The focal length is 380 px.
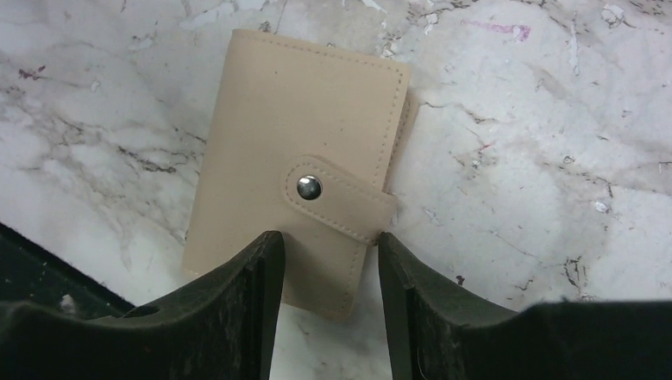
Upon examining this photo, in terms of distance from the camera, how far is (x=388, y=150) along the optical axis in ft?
0.462

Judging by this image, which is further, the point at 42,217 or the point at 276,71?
the point at 42,217

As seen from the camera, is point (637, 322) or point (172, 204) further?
point (172, 204)

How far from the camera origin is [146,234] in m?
0.179

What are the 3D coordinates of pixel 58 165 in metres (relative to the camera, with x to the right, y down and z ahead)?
(-0.134, -0.012, 0.182)

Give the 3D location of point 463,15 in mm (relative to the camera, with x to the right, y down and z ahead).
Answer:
(51, -69, 147)

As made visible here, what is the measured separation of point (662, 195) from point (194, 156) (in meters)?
0.196

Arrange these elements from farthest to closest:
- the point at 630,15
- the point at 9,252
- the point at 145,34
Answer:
the point at 9,252 → the point at 145,34 → the point at 630,15

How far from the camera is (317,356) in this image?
174 millimetres

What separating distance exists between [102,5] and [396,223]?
163mm

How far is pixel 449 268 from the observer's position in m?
0.160

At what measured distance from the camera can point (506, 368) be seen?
41 millimetres

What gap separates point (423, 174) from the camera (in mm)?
157

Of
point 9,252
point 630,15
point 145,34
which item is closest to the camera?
point 630,15

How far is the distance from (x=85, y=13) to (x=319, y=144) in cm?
12.6

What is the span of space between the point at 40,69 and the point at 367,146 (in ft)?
0.526

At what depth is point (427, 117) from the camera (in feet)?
0.504

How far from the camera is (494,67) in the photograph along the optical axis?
0.148 meters

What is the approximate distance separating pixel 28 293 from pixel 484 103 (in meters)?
0.240

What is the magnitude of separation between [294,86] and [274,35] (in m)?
0.021

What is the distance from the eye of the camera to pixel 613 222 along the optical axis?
0.148 metres

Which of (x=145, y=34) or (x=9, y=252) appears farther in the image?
(x=9, y=252)

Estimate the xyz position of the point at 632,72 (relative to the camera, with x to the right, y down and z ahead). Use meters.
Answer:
(0.114, -0.045, 0.141)
